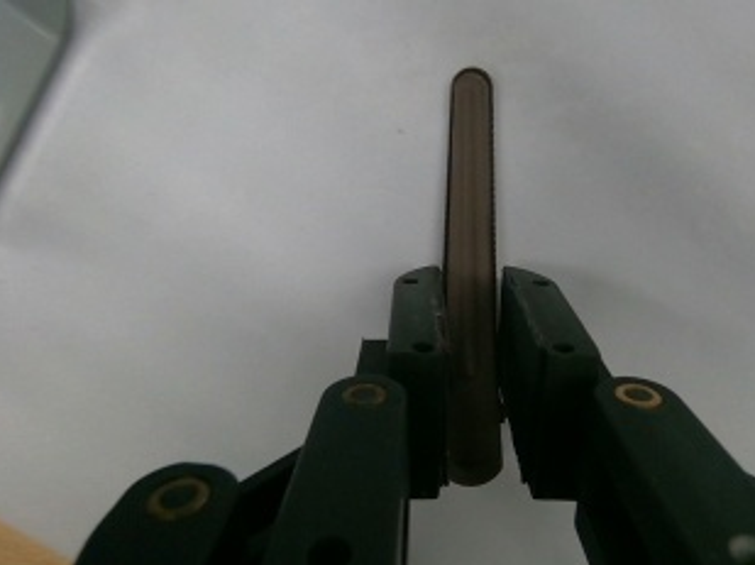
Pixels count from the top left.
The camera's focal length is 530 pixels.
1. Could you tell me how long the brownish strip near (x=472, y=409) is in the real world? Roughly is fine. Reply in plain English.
Maybe 76 mm.
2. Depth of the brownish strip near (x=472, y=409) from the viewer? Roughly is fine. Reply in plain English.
That's 87 mm.
